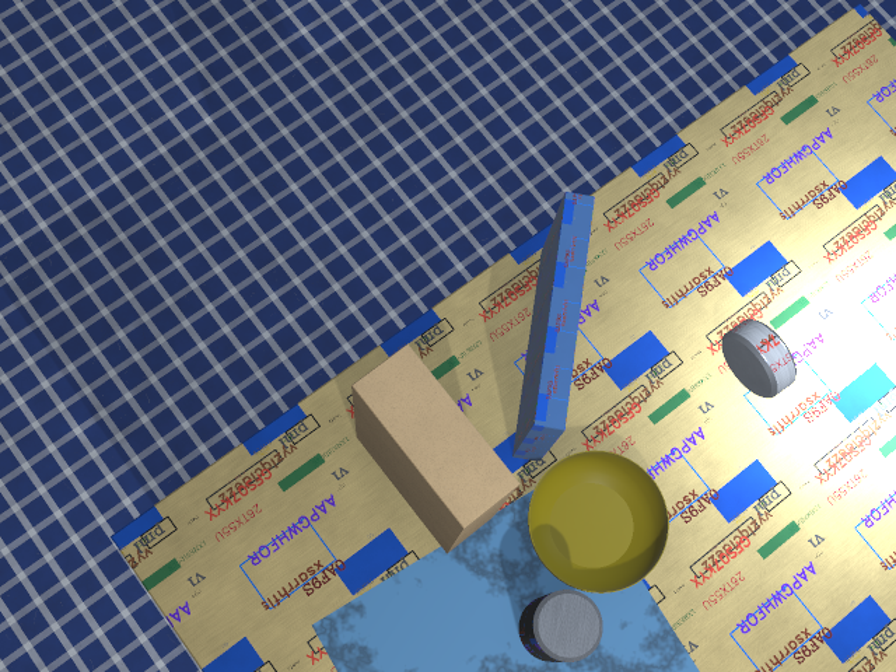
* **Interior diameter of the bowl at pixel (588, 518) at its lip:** 0.14m
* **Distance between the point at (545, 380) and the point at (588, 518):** 0.21m
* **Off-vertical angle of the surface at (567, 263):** 90 degrees
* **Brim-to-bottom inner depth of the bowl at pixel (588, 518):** 0.04m
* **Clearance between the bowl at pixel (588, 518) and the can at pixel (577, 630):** 0.01m
